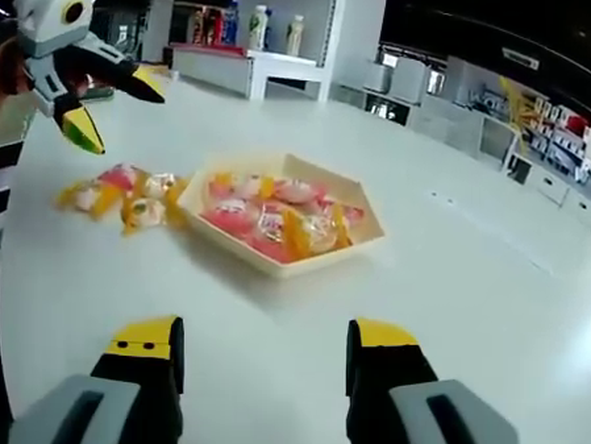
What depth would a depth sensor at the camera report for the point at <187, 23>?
roughly 461.9 cm

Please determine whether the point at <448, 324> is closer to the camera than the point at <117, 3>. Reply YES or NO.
YES

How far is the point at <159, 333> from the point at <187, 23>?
roughly 669.8 cm

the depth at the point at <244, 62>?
roughly 77.2 cm

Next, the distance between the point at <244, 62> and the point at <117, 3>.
roughly 554.8 cm

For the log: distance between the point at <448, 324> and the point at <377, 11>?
roughly 355.4 cm

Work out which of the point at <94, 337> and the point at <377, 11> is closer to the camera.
the point at <94, 337>

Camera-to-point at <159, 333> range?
roughly 8.4 cm

